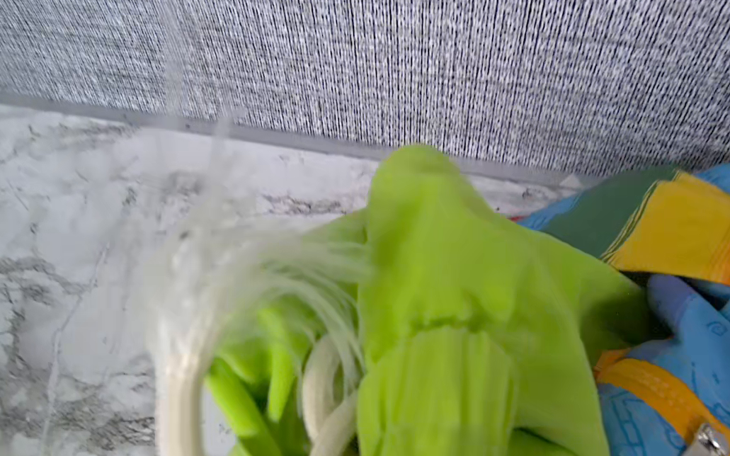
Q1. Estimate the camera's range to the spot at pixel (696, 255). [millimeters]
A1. approx. 253 millimeters

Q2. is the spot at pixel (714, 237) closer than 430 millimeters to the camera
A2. yes

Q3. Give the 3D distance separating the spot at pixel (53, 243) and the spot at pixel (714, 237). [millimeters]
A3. approx. 554 millimeters

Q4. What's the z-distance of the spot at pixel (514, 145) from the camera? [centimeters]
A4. approx. 47 centimeters

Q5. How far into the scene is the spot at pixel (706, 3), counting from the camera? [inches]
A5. approx. 13 inches

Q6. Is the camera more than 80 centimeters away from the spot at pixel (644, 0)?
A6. no

